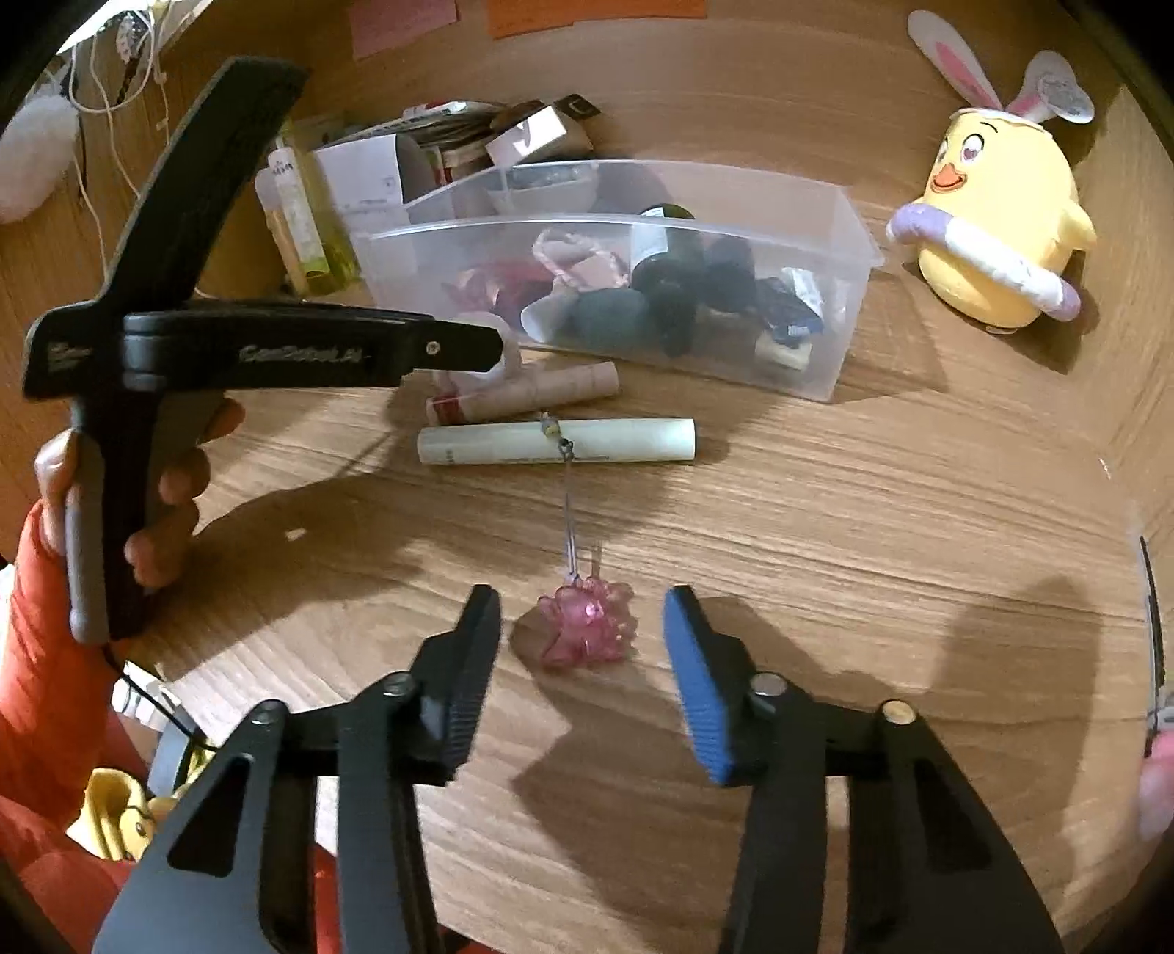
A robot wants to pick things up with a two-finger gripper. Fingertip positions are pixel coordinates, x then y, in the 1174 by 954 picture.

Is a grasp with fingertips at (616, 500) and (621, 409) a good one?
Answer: Yes

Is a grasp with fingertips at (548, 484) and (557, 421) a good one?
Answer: Yes

